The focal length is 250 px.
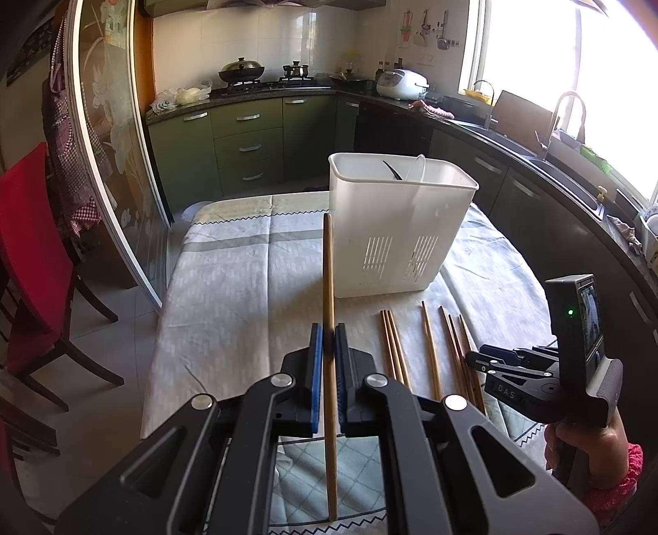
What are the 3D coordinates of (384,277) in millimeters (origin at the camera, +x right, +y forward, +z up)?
(66, 285, -9)

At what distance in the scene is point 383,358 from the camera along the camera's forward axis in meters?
0.25

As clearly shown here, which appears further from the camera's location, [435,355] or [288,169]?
[288,169]

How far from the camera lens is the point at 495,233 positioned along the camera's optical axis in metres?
0.43

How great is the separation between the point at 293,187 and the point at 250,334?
1.75 meters

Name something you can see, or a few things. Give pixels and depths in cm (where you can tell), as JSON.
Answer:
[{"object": "red chair", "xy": [29, 255]}, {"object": "white slotted utensil holder", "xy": [395, 231], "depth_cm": 23.2}, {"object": "long wooden chopstick", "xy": [328, 268], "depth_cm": 14.0}, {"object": "glass sliding door", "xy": [111, 165]}, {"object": "sink counter", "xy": [535, 165]}]

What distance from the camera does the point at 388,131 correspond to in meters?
1.19

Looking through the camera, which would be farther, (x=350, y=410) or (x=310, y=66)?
(x=310, y=66)

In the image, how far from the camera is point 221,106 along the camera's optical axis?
1202 mm

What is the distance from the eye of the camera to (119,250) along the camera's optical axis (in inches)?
25.34

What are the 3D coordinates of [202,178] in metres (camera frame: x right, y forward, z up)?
(-0.832, 1.474, 0.609)

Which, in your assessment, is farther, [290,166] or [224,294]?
[290,166]

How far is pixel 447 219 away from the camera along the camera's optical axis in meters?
0.23

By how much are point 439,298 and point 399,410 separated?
279 millimetres

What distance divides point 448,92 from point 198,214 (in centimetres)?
170.0

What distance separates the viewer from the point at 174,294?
0.29m

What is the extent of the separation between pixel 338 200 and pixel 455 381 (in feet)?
0.73

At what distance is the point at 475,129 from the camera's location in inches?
38.47
